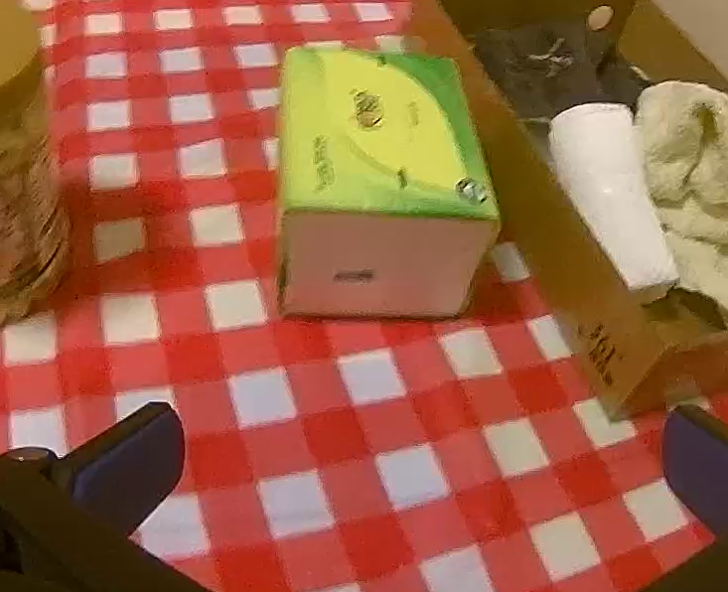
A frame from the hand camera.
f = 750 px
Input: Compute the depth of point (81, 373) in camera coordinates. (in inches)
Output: 13.3 in
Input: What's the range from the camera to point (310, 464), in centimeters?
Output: 33.0 cm
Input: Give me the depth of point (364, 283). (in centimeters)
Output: 35.9 cm
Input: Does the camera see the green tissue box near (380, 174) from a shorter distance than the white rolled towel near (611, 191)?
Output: yes
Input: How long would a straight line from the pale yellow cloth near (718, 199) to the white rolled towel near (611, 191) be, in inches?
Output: 2.8 in
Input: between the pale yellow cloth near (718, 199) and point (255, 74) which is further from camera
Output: point (255, 74)
